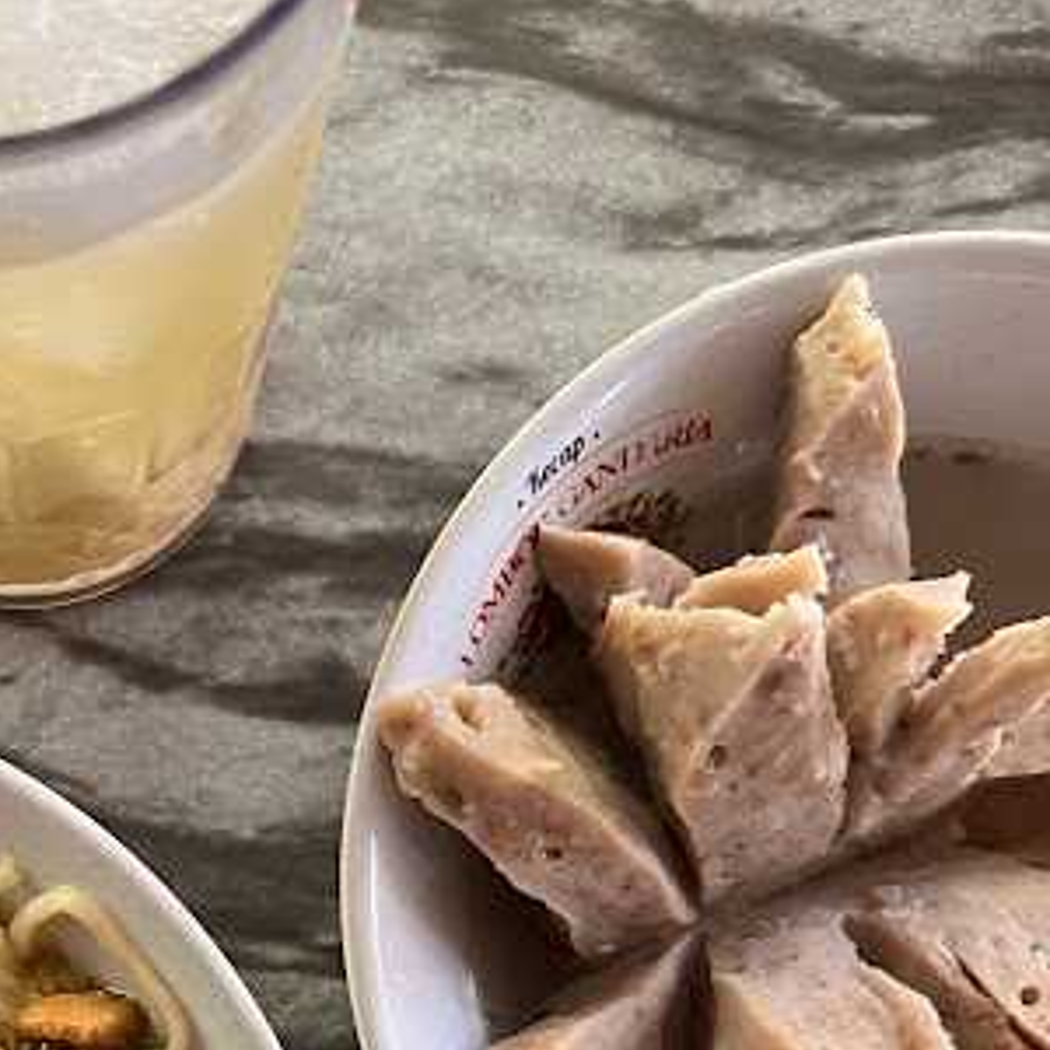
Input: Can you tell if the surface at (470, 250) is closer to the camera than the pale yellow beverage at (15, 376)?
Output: no
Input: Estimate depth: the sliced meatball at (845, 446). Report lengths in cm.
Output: 43.9cm
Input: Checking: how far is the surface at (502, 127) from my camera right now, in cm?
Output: 49.9cm
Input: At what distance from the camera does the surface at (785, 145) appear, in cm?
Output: 50.0cm
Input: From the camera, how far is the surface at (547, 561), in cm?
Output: 44.3cm
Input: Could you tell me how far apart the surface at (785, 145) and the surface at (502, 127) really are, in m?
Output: 0.039m
